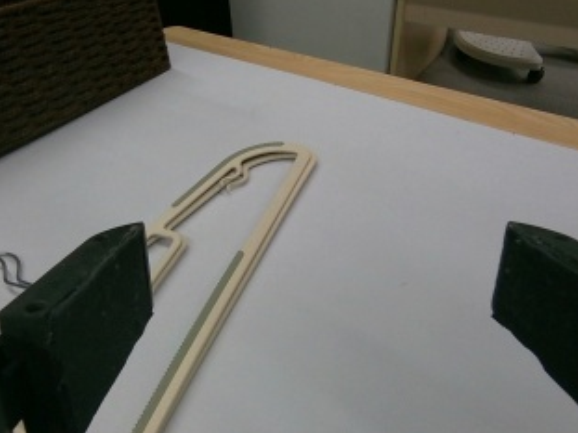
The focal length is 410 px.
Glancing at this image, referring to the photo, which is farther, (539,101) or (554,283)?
(539,101)

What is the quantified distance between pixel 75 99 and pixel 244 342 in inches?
14.00

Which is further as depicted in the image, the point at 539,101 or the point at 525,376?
the point at 539,101

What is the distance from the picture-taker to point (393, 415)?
211 millimetres

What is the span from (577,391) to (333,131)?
0.351 meters

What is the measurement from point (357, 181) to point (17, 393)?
31.1cm

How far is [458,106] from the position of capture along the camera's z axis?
1.516 feet

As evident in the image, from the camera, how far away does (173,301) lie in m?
0.270

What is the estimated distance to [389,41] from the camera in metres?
1.439

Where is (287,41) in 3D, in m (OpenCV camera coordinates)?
(-0.008, -0.724, 1.668)

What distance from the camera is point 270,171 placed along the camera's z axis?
0.365 metres

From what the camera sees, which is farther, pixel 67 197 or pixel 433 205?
pixel 67 197

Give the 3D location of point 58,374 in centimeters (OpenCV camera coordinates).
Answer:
(-3.6, 2.5, 6.2)

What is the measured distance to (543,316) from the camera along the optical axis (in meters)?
0.084

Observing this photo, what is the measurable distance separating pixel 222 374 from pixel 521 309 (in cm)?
18.3

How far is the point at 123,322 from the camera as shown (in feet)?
0.268

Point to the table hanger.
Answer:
[236, 223]

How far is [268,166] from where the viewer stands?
1.219 feet
